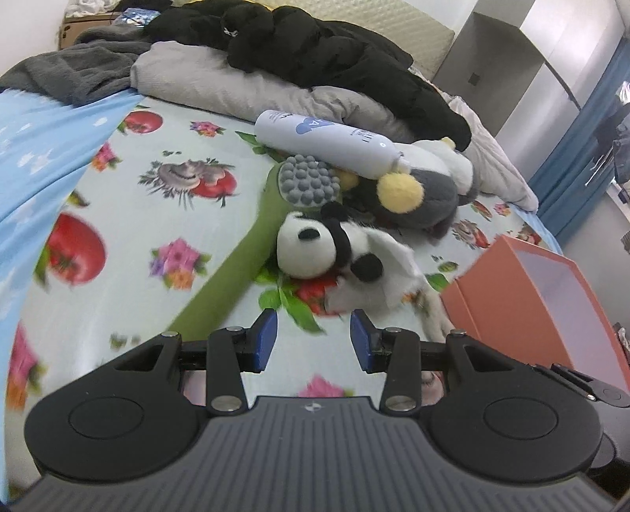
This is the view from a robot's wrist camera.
The depth of the spot at (145, 284) is 22.5 centimetres.
From the viewpoint of this photo, the spot at (275, 108) is 47.8 centimetres away.
The spot at (390, 37) lies at roughly 146.0 centimetres from the camera.
Seen from the camera, the spot at (351, 165) lies at a depth of 35.9 centimetres.
The depth at the spot at (375, 170) is 34.3 centimetres.
Between the spot at (476, 54) and the spot at (196, 37), the one more in the foreground is the spot at (196, 37).
From the spot at (275, 108) to the spot at (196, 37) it is 32.2 centimetres.
The estimated distance from the spot at (375, 170) to the spot at (390, 37) is 169.8 centimetres.
